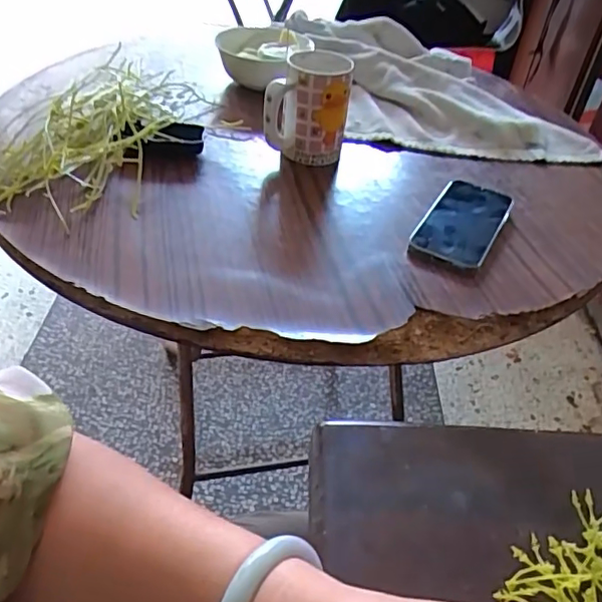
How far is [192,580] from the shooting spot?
25.1 cm

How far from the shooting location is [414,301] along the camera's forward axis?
544mm

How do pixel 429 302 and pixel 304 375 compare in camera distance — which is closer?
pixel 429 302

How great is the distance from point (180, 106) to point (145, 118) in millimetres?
92

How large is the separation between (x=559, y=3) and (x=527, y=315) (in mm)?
1979

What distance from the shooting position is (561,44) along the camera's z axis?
202.0cm

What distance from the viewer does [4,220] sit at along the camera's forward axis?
58.8cm

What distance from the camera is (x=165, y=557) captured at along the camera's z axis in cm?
26.1

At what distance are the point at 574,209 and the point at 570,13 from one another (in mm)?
1701

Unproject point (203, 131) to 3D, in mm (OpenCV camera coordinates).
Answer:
(-124, -215, 725)

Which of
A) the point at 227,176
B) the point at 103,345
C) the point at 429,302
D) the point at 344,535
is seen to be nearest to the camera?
the point at 344,535

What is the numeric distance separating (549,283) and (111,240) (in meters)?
0.46

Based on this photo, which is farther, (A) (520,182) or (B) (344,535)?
(A) (520,182)

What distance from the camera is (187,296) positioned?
53.2 centimetres

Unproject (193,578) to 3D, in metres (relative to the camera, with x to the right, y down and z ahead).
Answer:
(-0.048, 0.122, 0.251)

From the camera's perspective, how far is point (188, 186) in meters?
0.69

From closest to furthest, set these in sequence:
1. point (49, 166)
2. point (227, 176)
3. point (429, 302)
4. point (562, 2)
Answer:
point (429, 302)
point (49, 166)
point (227, 176)
point (562, 2)

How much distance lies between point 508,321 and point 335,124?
1.142ft

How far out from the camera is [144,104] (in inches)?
31.31

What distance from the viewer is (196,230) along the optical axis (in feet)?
1.97

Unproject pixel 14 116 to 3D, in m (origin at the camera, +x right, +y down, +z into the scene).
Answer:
(-0.398, -0.256, 0.792)

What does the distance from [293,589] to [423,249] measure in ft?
1.45

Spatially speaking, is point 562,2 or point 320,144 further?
point 562,2
